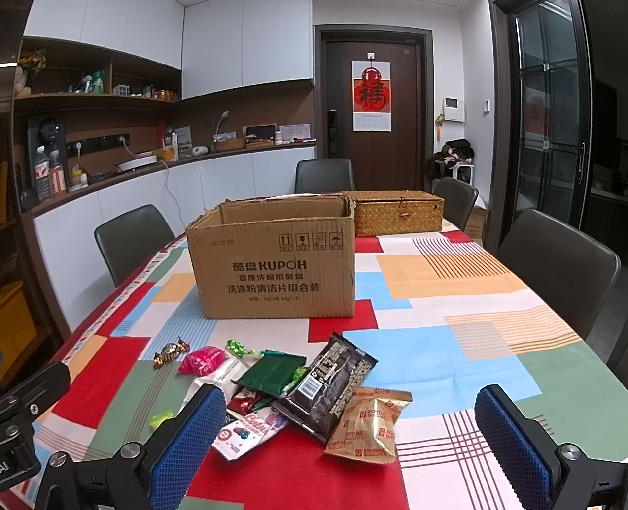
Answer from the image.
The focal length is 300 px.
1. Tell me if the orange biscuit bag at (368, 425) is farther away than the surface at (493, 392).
yes
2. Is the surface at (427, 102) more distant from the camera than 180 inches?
no
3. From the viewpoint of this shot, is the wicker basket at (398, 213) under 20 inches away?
no
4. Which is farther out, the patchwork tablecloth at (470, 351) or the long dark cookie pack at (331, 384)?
the patchwork tablecloth
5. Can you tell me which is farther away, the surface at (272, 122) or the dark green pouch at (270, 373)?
the surface at (272, 122)
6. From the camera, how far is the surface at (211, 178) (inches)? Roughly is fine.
about 86 inches
